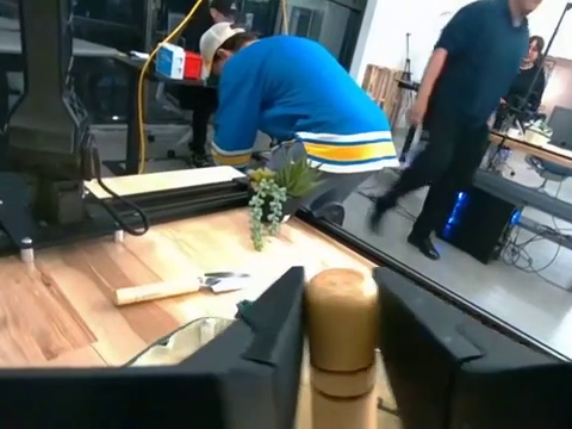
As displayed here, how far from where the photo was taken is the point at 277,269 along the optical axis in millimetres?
556

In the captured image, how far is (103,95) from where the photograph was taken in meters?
3.136

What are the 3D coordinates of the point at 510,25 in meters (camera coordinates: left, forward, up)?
(-1.151, 1.903, 0.969)

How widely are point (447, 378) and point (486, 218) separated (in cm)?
282.2

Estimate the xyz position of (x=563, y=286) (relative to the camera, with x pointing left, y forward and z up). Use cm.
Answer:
(-189.4, 251.6, -49.4)

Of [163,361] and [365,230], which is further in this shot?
[365,230]

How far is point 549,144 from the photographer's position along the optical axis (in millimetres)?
2759

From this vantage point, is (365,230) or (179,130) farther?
(179,130)

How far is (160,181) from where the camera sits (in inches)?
29.16

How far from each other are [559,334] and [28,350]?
2.459 meters

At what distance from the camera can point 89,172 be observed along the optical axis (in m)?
0.487

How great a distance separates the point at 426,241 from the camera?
2.605 metres

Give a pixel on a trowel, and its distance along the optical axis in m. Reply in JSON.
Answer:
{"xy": [339, 324], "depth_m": 0.084}

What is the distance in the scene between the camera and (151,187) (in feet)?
2.330

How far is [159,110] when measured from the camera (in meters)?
3.308

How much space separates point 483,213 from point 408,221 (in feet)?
1.992

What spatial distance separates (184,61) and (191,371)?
2.370 m

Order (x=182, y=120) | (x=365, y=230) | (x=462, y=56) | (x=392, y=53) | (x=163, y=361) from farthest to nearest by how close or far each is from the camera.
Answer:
(x=392, y=53) > (x=182, y=120) > (x=365, y=230) > (x=462, y=56) > (x=163, y=361)
